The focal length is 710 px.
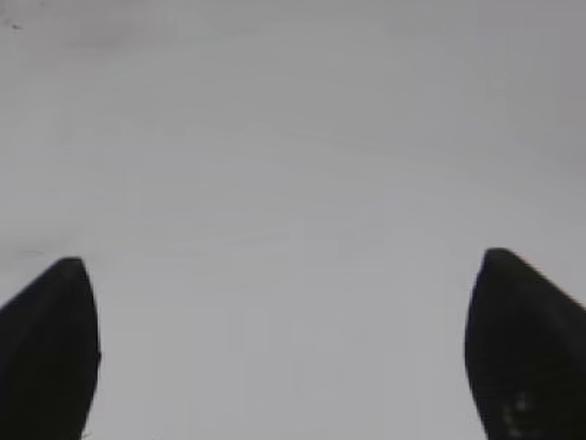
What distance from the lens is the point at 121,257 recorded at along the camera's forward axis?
1.168ft

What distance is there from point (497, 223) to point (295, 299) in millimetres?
121

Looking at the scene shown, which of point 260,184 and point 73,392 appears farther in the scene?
point 260,184

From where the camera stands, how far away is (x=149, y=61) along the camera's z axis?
423 mm

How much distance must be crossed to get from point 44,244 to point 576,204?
28.5 cm

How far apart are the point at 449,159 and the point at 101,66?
21.0 centimetres

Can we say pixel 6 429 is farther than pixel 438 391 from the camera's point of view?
No

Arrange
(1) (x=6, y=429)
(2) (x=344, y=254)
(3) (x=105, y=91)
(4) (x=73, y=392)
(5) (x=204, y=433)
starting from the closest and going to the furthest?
(1) (x=6, y=429) → (4) (x=73, y=392) → (5) (x=204, y=433) → (2) (x=344, y=254) → (3) (x=105, y=91)

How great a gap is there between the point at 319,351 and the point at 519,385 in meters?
0.24

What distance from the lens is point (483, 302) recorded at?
0.377 ft

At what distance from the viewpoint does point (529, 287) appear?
104 mm

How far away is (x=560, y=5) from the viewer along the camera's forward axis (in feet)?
1.60

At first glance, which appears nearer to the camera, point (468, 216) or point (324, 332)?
point (324, 332)

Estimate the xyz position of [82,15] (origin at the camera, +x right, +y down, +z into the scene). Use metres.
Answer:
(-0.130, -0.127, 0.436)

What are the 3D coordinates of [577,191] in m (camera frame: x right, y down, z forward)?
(0.161, -0.016, 0.406)

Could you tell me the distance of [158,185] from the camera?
379 mm

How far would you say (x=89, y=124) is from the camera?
0.40m

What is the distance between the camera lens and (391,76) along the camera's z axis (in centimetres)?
43.6

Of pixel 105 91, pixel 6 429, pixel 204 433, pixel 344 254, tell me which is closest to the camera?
pixel 6 429

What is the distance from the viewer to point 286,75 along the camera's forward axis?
16.87 inches

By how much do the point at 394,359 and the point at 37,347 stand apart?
0.27 metres

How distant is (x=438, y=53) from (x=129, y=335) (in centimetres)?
25.9

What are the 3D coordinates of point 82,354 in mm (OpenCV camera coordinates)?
(-32, 21, 113)
